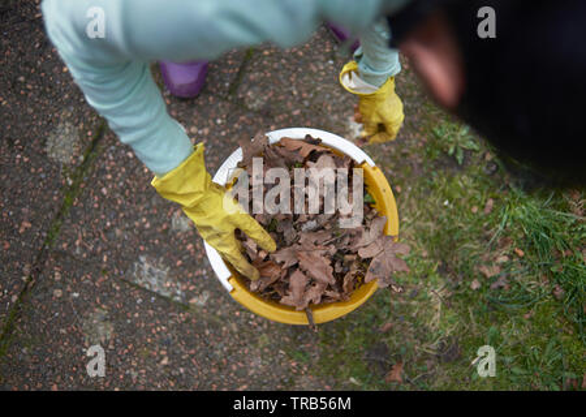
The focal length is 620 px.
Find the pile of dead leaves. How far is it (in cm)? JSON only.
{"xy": [317, 237], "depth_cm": 97.2}
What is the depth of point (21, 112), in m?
1.204
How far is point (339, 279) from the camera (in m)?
0.996
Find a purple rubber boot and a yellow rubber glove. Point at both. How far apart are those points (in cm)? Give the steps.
Purple rubber boot: pixel (184, 77), depth ≈ 113.2 cm
Yellow rubber glove: pixel (212, 211), depth ≈ 92.0 cm
Gap across the image ≈ 25.6 cm
Depth gap = 113.2 - 92.0 = 21.2 cm
Straight-line distance = √(gap across the image² + depth gap²) = √(25.6² + 21.2²) = 33.2 cm
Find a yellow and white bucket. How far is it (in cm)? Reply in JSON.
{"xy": [319, 310], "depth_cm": 96.7}
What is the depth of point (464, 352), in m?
1.189
